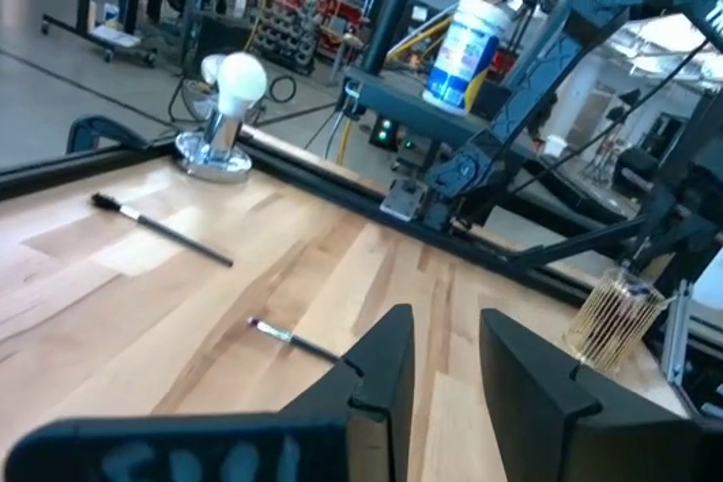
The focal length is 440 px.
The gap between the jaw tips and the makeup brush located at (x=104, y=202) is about 443 mm.
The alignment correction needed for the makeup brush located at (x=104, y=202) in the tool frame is 309 mm left and 46 mm down.
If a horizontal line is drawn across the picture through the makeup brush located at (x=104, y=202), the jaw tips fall below it.
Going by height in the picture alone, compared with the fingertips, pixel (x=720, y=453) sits lower.
